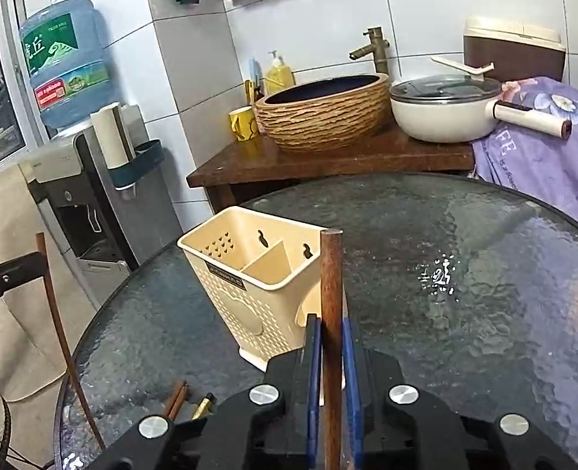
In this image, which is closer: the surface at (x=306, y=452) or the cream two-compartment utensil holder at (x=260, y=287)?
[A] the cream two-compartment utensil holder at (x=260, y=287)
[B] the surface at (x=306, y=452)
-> B
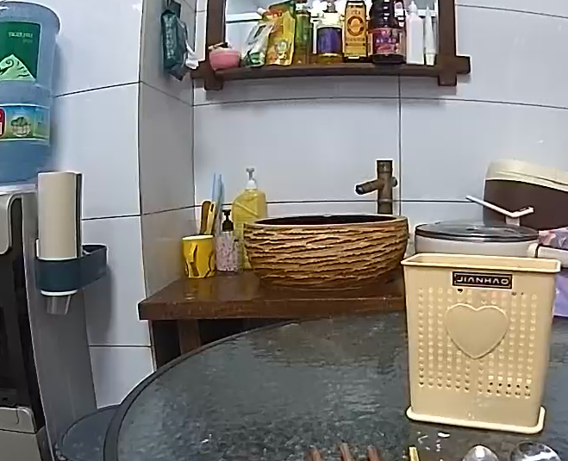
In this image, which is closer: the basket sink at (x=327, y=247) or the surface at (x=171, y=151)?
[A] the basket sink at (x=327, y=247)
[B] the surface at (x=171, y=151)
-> A
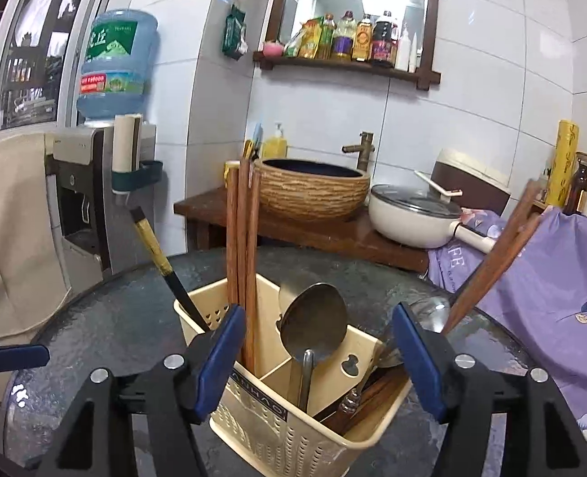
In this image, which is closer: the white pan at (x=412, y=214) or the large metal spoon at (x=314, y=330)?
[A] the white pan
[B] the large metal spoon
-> B
